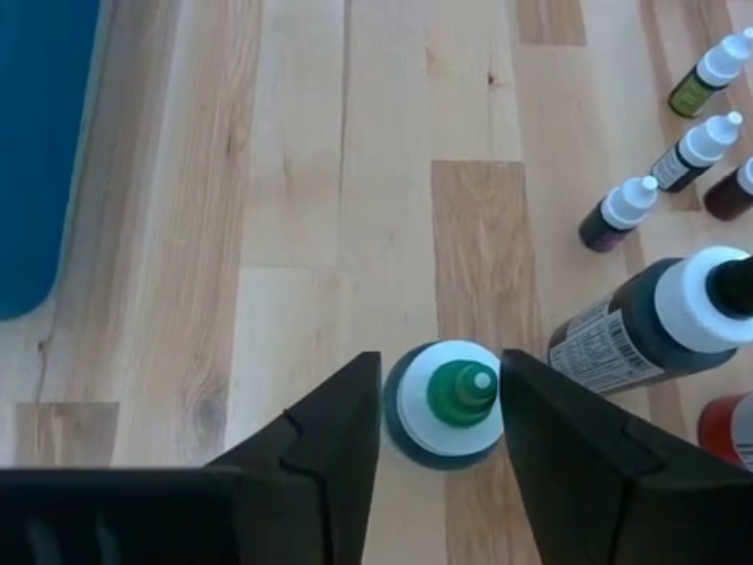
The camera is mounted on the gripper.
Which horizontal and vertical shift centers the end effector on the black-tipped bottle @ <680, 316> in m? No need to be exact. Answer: right by 0.06 m, then up by 0.00 m
